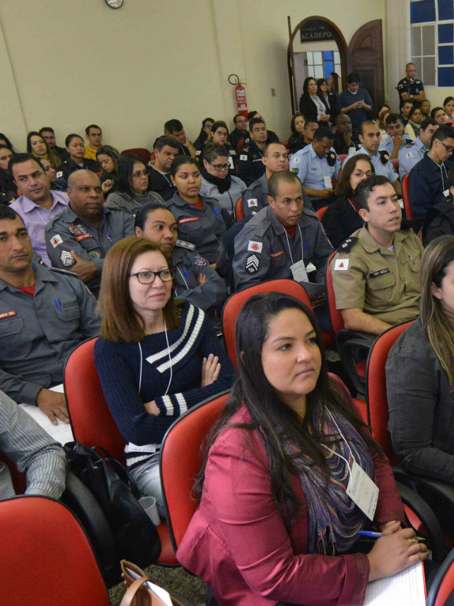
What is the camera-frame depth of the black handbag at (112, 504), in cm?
142.3
